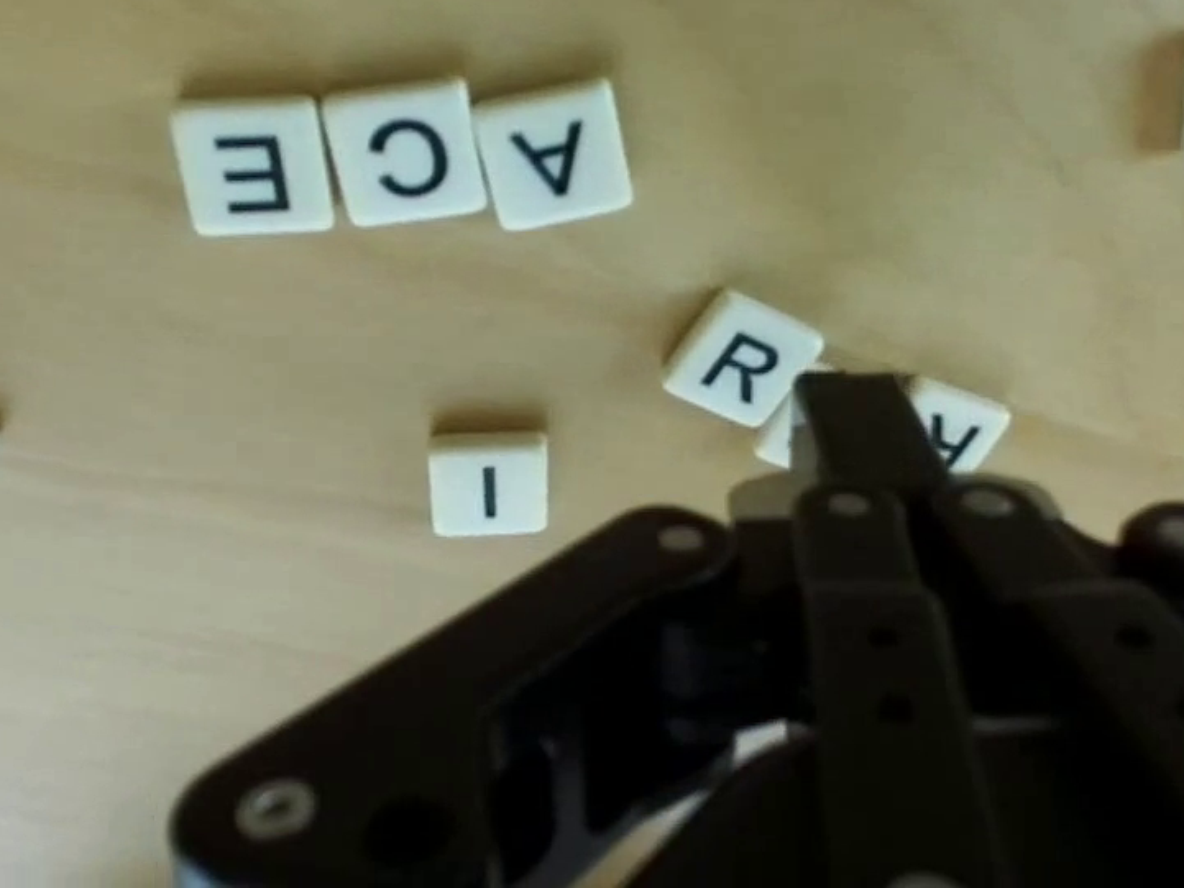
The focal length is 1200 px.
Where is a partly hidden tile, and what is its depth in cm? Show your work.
Location: (751, 348)
Opposite edges: (716, 414), (770, 306)
Size in the image = sqrt((770 - 716)**2 + (414 - 306)**2) = 121 px
Actual size ~ 1.9 cm
Depth = focal length * actual size / size in the image = 1200 * 1.9 / 121 = 18.8 cm
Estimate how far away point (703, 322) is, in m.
0.18
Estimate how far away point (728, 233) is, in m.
0.17
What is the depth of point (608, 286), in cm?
17.8
